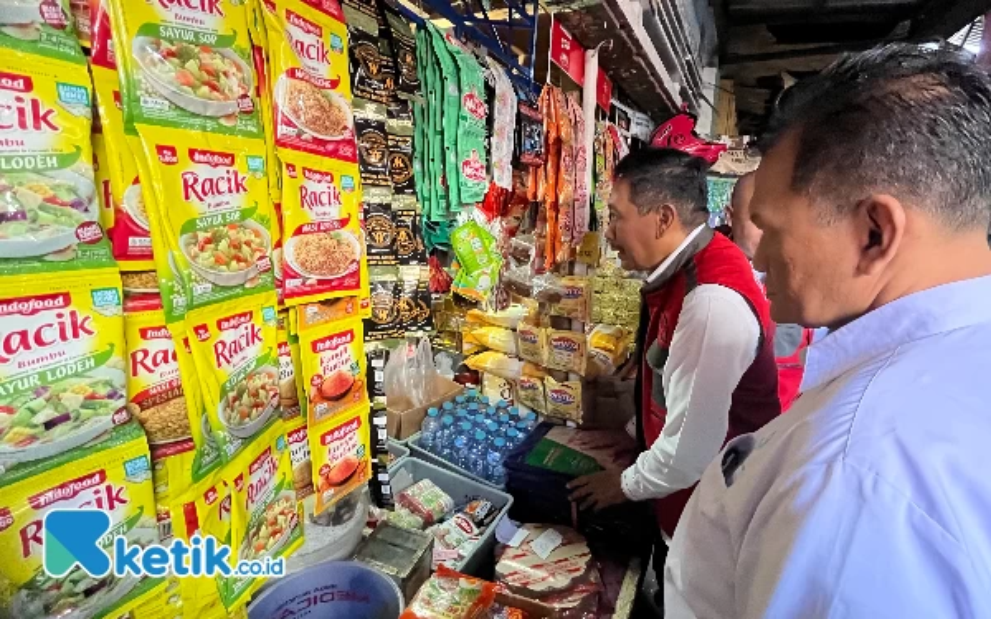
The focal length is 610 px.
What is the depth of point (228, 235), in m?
0.599
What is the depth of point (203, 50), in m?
0.564
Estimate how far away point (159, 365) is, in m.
0.565
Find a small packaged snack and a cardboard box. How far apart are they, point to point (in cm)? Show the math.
Small packaged snack: pixel (334, 368), depth ~ 73.3 cm
Cardboard box: pixel (415, 415), depth ~ 138.2 cm
Gap in the image plane ~ 17.0 cm
Depth gap = 138.2 - 73.3 = 64.9 cm
Total distance = sqrt(gap in the image plane**2 + depth gap**2) = sqrt(17.0**2 + 64.9**2) = 67.1 cm
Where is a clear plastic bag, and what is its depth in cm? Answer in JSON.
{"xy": [412, 373], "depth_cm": 142.2}
